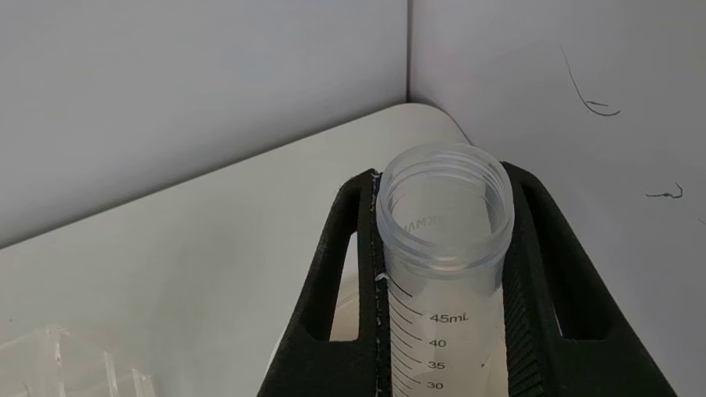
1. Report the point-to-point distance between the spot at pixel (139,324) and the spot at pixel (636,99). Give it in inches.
9.2 inches
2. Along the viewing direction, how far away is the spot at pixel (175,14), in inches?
9.2 inches
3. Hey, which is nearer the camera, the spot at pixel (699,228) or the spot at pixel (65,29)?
the spot at pixel (699,228)
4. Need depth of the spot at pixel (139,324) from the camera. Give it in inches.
9.9 inches
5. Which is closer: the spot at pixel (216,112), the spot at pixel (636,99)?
the spot at pixel (636,99)
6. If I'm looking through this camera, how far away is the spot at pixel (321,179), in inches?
11.5 inches
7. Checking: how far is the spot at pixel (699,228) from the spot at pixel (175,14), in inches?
8.8 inches
